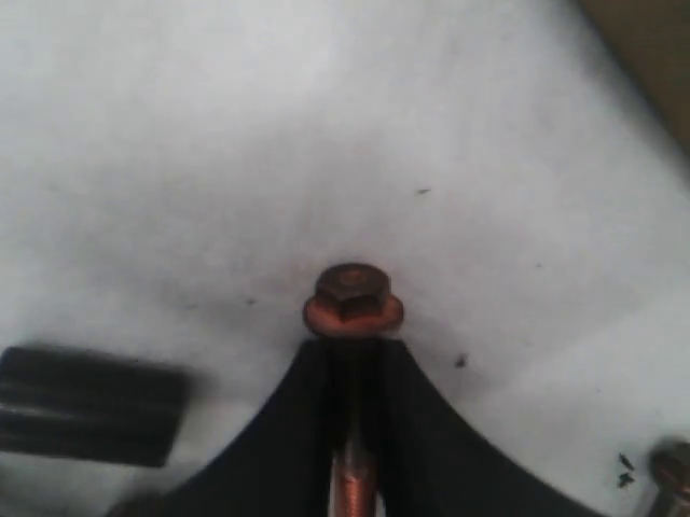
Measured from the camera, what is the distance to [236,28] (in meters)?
0.096

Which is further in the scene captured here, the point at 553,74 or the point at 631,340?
the point at 631,340

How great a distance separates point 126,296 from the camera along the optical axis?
0.106m

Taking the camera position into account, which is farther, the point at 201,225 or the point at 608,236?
the point at 608,236

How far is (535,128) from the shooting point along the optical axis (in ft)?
0.387

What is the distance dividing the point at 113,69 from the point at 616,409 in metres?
0.153

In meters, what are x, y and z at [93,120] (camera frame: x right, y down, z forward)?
(-0.045, -0.020, 0.095)

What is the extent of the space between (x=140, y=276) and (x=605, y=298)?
0.113m

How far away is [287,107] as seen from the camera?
10.3cm

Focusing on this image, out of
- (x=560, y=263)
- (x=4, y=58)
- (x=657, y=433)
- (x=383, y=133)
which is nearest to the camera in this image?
(x=4, y=58)

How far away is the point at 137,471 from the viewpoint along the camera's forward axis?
0.389 ft

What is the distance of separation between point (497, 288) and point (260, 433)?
7.2 cm

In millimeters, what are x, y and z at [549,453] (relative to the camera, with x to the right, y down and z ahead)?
(57, 62, 151)

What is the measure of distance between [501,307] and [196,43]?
0.297 feet

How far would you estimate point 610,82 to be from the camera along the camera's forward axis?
119 millimetres

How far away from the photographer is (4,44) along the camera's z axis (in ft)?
0.290

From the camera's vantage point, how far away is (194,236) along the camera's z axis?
10.6cm

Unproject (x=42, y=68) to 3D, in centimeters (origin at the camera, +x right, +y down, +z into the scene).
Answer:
(-5.1, -2.8, 9.1)

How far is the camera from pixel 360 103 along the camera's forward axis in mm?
106

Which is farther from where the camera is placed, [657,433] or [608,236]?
[657,433]

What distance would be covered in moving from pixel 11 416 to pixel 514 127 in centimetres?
11.2

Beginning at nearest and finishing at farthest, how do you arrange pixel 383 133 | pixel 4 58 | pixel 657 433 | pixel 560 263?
pixel 4 58, pixel 383 133, pixel 560 263, pixel 657 433
